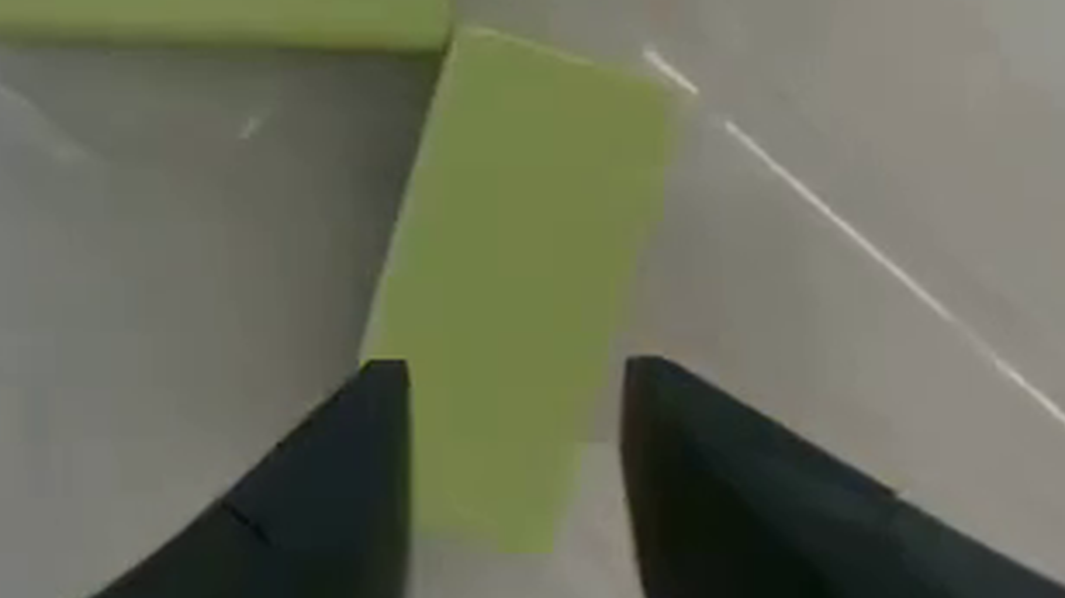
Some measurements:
What depth does the camera see the light green bar near (527, 271) at? Answer in m. Reply in plain English.
Seen from the camera, the light green bar near (527, 271) lies at a depth of 0.131 m.

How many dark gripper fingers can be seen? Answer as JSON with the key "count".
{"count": 2}

Before I do anything, I need to know how wide the light green bar near (527, 271) is. Answer in m. Reply in plain English.
Edge to edge, the light green bar near (527, 271) spans 0.028 m.

What does the light green bar near (527, 271) measure lengthwise? Answer in m. Reply in plain English.
The physical length of the light green bar near (527, 271) comes to roughly 0.057 m.

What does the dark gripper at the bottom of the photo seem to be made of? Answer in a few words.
Dark plastic or rubber

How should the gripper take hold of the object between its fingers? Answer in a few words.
Gently pinch its long sides

